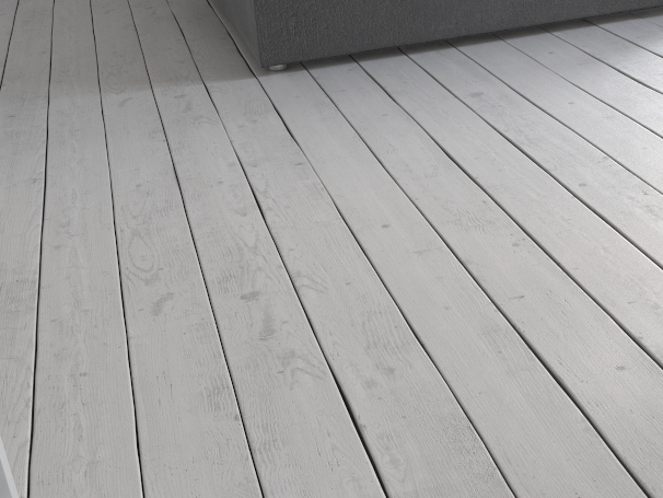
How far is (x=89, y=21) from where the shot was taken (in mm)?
4221

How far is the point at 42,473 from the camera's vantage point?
149 centimetres

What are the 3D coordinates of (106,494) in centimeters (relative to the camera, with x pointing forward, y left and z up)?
(143, 34, -37)

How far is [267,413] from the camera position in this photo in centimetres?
159

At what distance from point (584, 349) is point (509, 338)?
13 centimetres

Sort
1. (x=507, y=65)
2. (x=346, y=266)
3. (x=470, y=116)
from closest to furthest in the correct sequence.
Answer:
1. (x=346, y=266)
2. (x=470, y=116)
3. (x=507, y=65)

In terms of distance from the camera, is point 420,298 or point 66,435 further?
point 420,298

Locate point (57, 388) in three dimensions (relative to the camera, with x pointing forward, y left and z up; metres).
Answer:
(1.70, 0.49, -0.25)

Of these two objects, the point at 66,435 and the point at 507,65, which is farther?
the point at 507,65

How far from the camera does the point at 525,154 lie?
98.7 inches

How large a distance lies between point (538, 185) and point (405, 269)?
50 cm

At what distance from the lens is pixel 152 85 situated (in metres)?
3.28

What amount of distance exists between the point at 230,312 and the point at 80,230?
0.58 metres

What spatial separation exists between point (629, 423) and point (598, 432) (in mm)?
51

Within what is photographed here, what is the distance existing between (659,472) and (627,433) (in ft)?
0.30

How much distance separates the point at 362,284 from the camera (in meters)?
1.96

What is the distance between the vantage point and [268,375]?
1.69 metres

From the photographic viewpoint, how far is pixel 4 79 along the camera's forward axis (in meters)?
3.51

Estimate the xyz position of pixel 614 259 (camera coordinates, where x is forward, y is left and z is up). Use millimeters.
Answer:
(1969, -565, -23)

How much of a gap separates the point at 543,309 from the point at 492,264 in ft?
0.66

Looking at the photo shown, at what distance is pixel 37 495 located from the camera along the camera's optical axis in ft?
4.73

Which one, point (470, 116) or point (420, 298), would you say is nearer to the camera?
point (420, 298)

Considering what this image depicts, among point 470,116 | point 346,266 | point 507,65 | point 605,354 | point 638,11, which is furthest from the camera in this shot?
point 638,11
